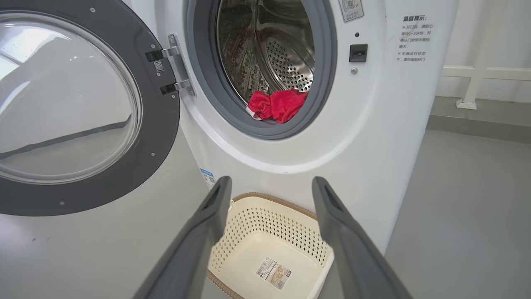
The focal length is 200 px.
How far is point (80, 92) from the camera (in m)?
0.37
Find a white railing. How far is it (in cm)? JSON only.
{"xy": [478, 72], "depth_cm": 84.9}
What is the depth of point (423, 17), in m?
0.20
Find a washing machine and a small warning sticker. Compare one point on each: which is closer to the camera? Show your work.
Washing machine: pixel (133, 75), depth ≈ 41.5 cm
Small warning sticker: pixel (274, 272), depth ≈ 52.5 cm
Comparison: 41.5 < 52.5
Closer: washing machine
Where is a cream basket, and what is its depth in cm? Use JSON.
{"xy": [271, 229], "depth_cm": 60.1}
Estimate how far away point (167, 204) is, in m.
0.82
